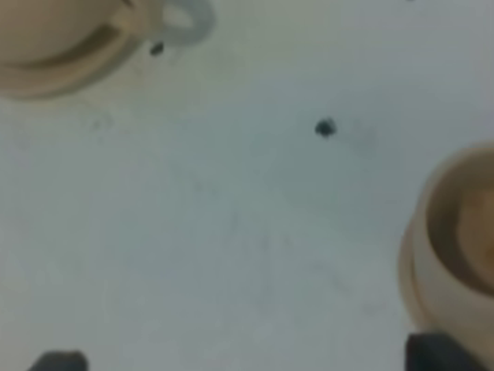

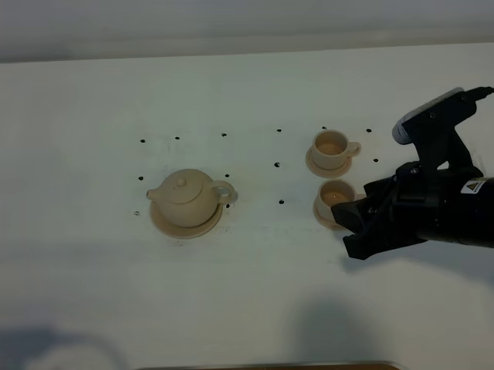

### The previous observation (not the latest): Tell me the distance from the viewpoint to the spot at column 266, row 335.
30.4 cm

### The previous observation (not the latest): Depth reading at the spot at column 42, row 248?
33.2 cm

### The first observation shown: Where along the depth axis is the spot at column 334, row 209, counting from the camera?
31.9 cm

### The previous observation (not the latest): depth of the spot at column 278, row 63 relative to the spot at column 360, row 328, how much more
5.0 cm

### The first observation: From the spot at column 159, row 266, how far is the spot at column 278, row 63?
10.0 cm

